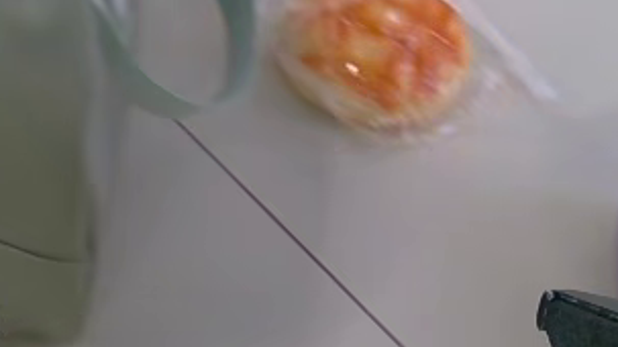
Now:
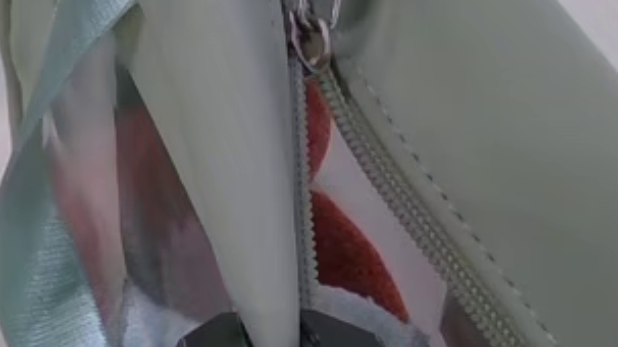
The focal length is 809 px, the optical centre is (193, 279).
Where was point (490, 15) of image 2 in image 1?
out of view
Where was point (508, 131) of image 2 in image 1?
out of view
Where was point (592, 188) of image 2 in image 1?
out of view
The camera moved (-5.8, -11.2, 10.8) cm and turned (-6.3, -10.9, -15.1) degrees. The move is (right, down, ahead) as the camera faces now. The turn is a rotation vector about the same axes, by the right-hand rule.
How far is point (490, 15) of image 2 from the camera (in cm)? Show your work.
Same point in image 1: out of view, so can't triangulate
Depth by eye ≈ 10.4 cm
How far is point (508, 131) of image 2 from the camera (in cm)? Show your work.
Same point in image 1: out of view, so can't triangulate
Depth by eye ≈ 9.9 cm
